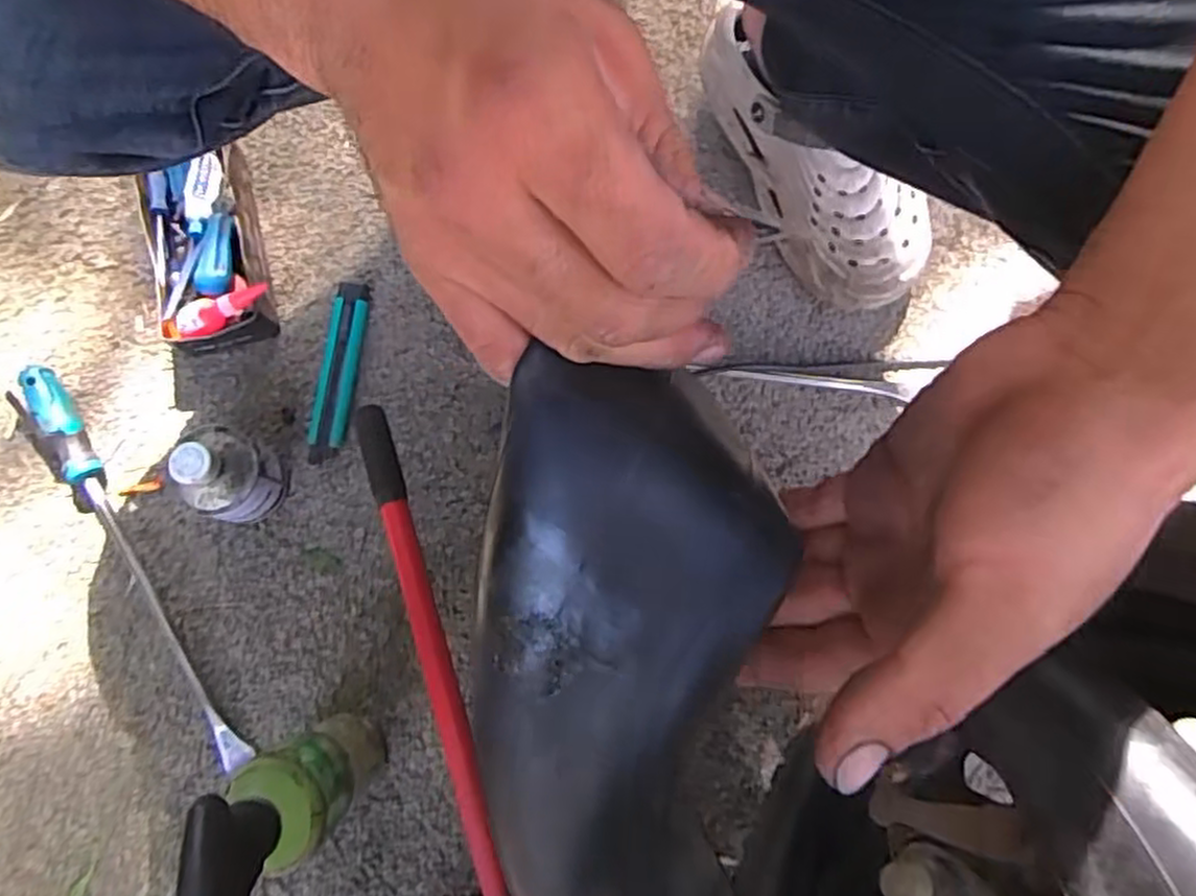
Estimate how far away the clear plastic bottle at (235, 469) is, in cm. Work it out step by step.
Opposite edges: (166, 475), (289, 475)
True size: about 9.1 cm
Apparent size = 289 - 166 = 123 px
Focal length: about 760 px
Distance from the camera = focal length * true size / apparent size = 760 * 9.1 / 123 = 56.2 cm
